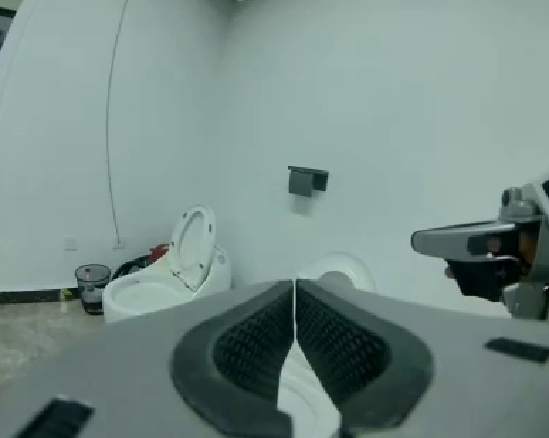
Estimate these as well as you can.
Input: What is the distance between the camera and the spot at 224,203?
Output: Around 151.4 centimetres.
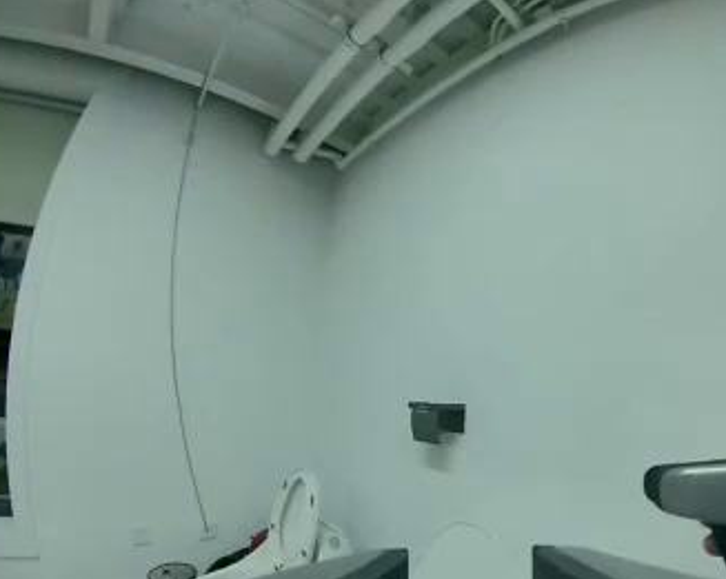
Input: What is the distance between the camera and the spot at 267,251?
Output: Around 203.4 centimetres.
